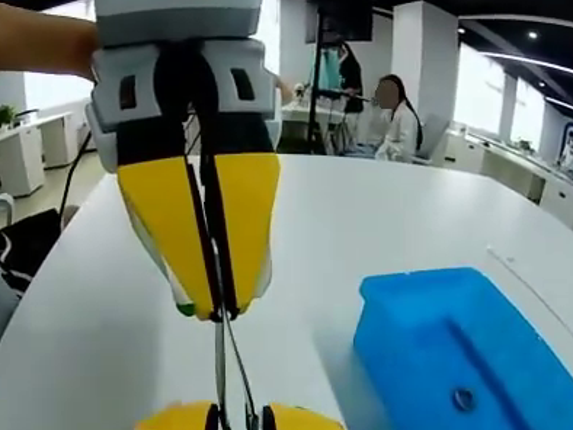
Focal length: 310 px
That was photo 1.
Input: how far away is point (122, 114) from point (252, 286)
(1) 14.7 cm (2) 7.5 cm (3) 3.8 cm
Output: (2) 7.5 cm
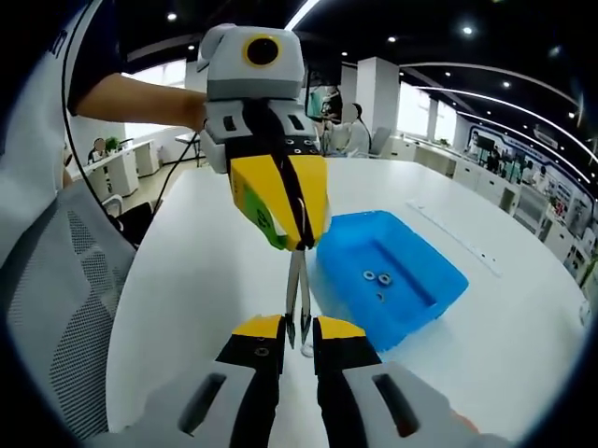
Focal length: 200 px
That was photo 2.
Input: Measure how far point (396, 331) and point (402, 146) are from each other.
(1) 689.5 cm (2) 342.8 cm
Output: (2) 342.8 cm
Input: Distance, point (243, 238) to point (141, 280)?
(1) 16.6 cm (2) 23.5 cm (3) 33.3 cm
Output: (1) 16.6 cm
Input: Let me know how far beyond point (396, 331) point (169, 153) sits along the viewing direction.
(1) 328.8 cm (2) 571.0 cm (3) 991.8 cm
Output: (1) 328.8 cm
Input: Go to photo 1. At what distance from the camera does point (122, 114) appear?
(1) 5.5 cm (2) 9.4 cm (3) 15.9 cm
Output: (2) 9.4 cm
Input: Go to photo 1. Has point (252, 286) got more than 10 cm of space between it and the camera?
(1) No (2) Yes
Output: (1) No
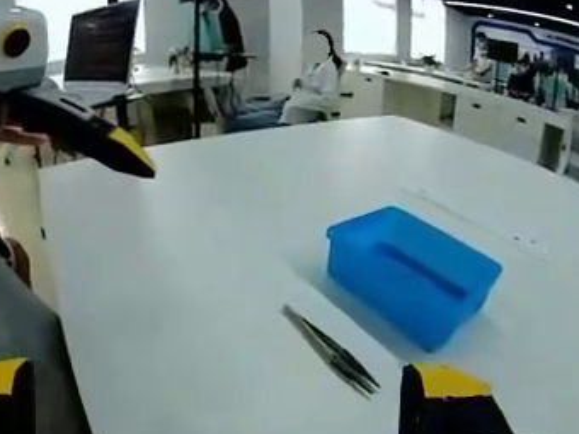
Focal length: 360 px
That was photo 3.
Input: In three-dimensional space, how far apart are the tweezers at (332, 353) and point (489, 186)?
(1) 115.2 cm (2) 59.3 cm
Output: (2) 59.3 cm
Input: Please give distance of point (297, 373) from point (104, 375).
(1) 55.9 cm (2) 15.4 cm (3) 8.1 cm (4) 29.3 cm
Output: (2) 15.4 cm
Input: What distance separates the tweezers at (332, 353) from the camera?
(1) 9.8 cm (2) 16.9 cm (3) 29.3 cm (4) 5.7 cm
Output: (3) 29.3 cm
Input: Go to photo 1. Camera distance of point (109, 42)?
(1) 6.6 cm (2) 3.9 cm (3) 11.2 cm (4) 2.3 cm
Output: (3) 11.2 cm
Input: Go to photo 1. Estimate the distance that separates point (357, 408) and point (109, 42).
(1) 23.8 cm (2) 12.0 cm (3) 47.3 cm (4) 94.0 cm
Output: (1) 23.8 cm
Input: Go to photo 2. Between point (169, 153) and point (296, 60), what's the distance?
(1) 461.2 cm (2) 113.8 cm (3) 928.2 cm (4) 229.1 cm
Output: (1) 461.2 cm
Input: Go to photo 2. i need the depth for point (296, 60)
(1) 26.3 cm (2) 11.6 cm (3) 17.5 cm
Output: (2) 11.6 cm
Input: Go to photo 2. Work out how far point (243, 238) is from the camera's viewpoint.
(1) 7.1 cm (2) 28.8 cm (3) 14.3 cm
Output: (2) 28.8 cm
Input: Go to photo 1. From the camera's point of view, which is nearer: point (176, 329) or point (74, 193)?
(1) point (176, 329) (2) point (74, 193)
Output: (1) point (176, 329)
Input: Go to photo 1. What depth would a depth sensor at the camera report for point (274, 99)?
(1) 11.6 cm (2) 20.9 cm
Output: (1) 11.6 cm
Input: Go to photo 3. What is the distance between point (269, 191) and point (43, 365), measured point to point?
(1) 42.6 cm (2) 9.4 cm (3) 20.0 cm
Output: (1) 42.6 cm
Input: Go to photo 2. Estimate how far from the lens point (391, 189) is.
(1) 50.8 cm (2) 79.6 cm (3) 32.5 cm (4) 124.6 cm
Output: (1) 50.8 cm
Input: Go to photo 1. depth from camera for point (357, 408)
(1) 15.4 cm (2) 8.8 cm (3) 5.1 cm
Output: (1) 15.4 cm
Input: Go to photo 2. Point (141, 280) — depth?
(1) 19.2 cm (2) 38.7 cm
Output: (1) 19.2 cm
